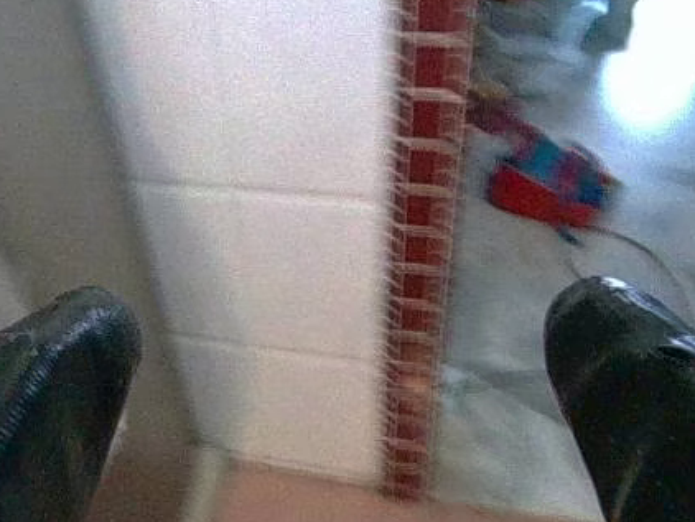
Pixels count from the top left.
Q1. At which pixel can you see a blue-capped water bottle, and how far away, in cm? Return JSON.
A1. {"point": null, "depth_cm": null}

Q2. The spot at pixel [203, 190] is how far from the white tiled wall near [264, 145] (cm)? Return JSON.
A2. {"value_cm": 8.9}

Q3. What's the distance from my viewpoint to the spot at pixel [353, 50] (cm)? Return JSON.
A3. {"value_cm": 59.6}

Q4. Estimate the distance from the camera to the spot at pixel [374, 149]. Report lengths in cm. Return JSON.
A4. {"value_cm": 64.6}

